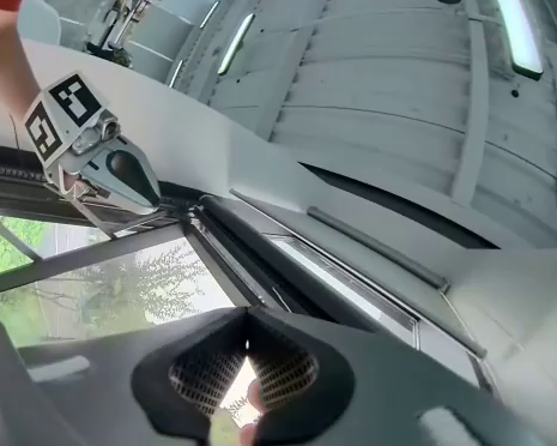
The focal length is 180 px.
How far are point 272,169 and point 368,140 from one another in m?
0.98

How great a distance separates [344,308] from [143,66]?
248.04 inches

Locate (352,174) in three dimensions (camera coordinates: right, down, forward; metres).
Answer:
(0.452, -0.286, 1.074)

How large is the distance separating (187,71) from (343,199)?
5094 millimetres

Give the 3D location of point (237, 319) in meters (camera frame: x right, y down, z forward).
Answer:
(-0.022, 0.055, 0.096)

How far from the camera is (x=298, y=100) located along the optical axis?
1682 mm

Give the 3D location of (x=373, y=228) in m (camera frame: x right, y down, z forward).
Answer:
(0.476, 0.028, 0.897)

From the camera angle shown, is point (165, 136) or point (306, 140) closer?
point (165, 136)

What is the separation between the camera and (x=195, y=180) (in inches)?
19.27

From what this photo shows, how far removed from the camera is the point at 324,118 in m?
1.50

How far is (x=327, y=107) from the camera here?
4.879ft

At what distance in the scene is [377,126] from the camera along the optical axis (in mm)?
1223

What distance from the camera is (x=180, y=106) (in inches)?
14.14

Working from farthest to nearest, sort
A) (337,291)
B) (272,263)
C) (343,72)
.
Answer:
(343,72)
(272,263)
(337,291)

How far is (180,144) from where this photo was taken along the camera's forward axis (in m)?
0.41

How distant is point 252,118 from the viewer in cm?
210.4

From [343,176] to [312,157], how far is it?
0.867 ft

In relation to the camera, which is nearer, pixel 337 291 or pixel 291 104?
pixel 337 291

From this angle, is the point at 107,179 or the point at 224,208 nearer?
the point at 107,179

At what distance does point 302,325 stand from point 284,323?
10 millimetres

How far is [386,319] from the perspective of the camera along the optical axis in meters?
0.72

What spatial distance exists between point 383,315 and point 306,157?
3.472ft

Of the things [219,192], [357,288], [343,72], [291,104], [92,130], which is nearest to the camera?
[92,130]
